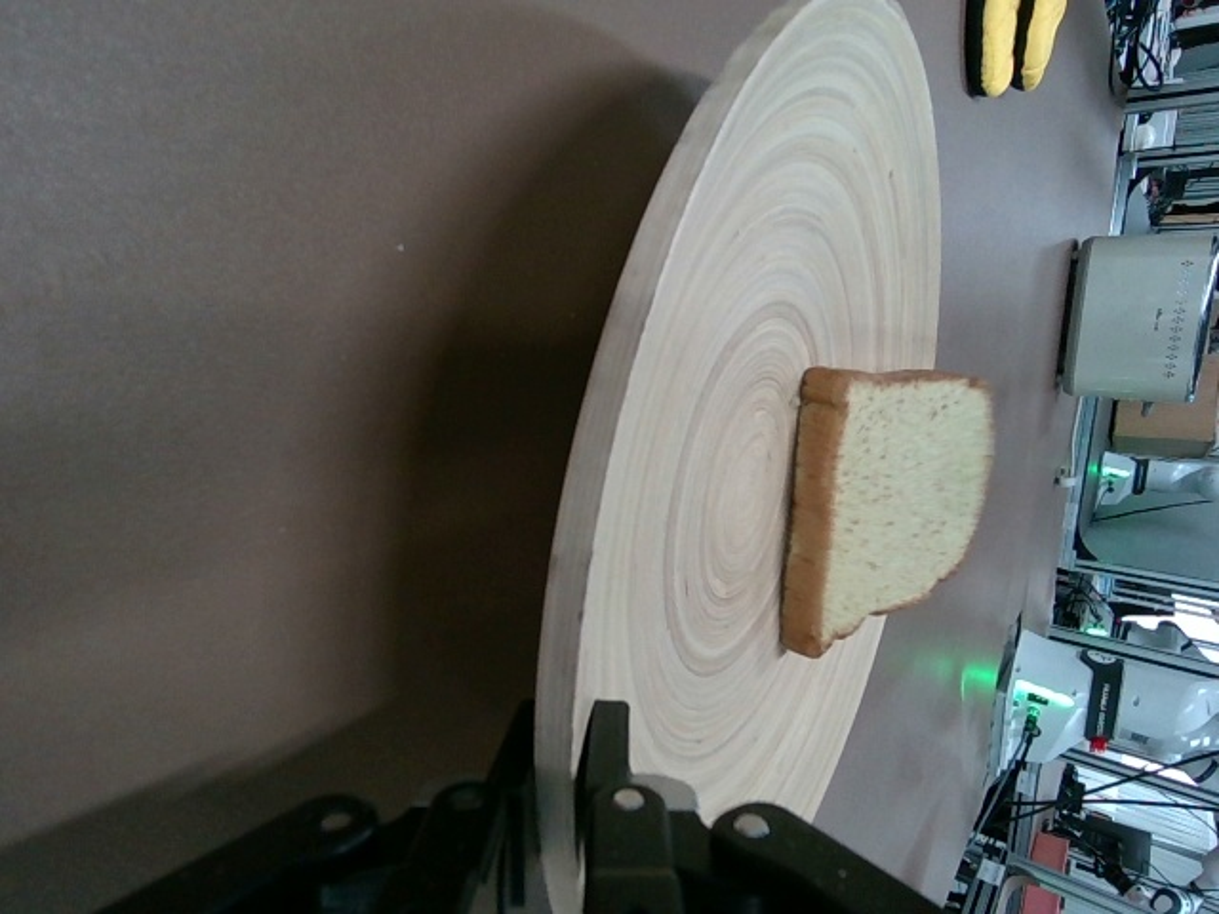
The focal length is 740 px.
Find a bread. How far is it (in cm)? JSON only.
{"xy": [896, 448], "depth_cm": 28.4}
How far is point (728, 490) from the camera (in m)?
0.230
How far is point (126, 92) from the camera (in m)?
0.109
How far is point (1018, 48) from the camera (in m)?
0.522
